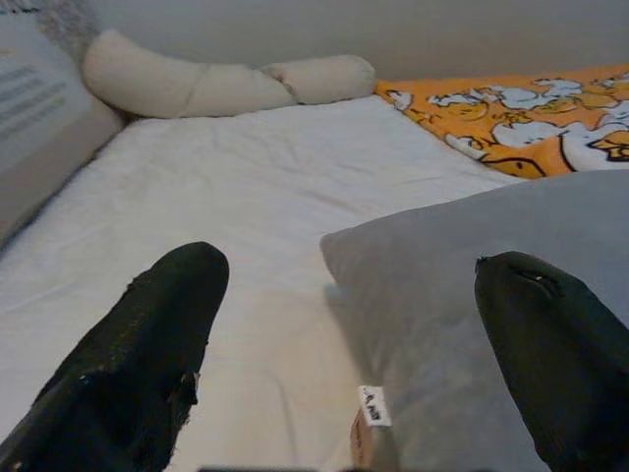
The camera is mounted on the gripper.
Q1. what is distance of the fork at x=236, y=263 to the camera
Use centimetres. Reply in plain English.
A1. I don't see a fork.

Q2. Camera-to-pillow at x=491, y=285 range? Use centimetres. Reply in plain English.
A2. The depth of the pillow at x=491, y=285 is 9.3 cm.

